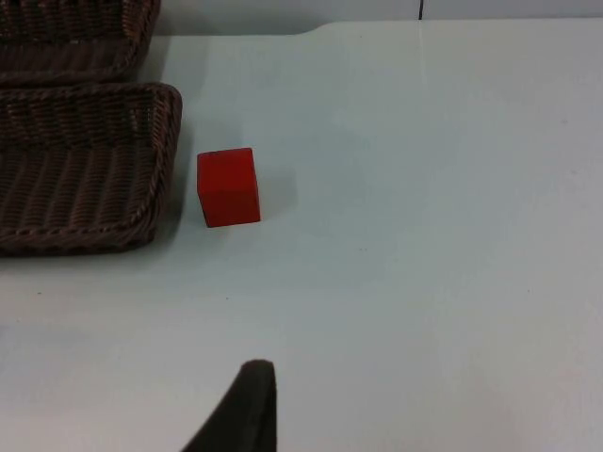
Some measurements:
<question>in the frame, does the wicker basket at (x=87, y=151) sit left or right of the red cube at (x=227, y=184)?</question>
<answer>left</answer>
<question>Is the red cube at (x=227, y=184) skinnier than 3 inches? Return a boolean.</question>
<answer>True</answer>
